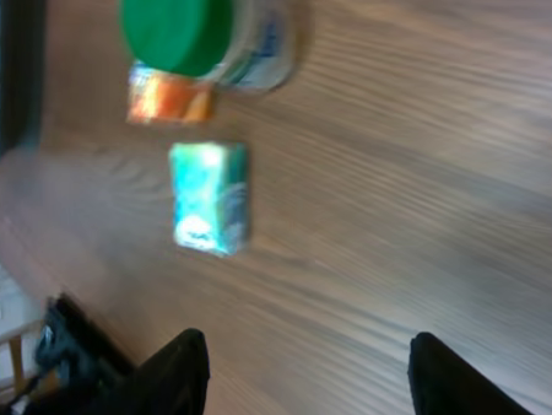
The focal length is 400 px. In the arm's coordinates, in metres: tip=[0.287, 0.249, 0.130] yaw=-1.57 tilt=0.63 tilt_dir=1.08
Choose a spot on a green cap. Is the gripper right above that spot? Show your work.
Green cap: at (177, 16)
Spot straight below the gripper: (453, 240)
Gap right in the picture ≈ -0.111 m
Gap up in the picture ≈ 0.107 m
Picture right, in the arm's axes = (cos(yaw), sin(yaw)) = (cos(-1.57), sin(-1.57)) = (0.001, -1.000)
Picture up, in the arm's axes = (-sin(yaw), cos(yaw)) = (1.000, 0.001)
Move = gap right · picture right + gap up · picture up = -0.111 · (0.001, -1.000) + 0.107 · (1.000, 0.001) = (0.107, 0.111) m
Target = tip + move = (0.287, 0.249) + (0.107, 0.111) = (0.394, 0.360) m
Length of the move = √(0.107² + 0.111²) = 0.154 m
Lined up (within 0.02 m)? 0.154 ≥ 0.02, so no
